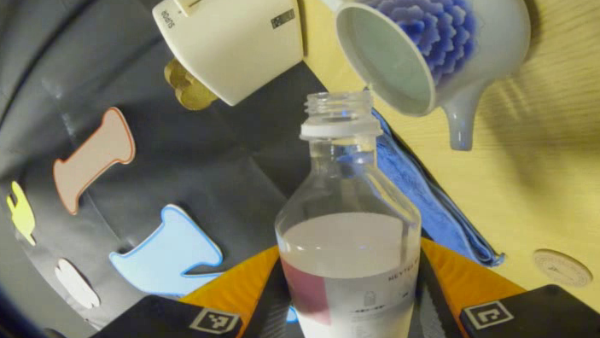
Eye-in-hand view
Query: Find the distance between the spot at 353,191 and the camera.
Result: Estimated at 10.1 cm.
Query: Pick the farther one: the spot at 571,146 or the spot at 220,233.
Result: The spot at 220,233 is the more distant one.
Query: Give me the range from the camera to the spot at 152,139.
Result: 45.3 cm from the camera.
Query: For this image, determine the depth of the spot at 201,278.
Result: It's about 49.4 cm away.
